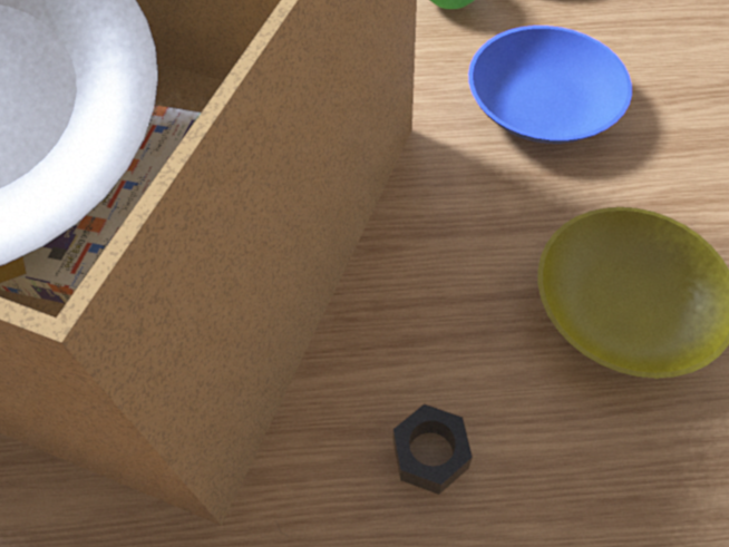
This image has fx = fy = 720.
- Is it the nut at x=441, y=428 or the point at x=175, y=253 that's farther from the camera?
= nut at x=441, y=428
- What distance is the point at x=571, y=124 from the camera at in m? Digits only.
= 0.520
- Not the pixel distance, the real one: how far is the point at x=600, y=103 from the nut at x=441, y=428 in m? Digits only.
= 0.281
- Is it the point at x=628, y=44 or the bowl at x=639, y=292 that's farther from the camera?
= point at x=628, y=44
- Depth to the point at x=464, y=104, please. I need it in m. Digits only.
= 0.539
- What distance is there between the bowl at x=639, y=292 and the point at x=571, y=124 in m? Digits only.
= 0.144
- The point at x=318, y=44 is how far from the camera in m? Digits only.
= 0.303
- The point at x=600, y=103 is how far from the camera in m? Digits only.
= 0.524
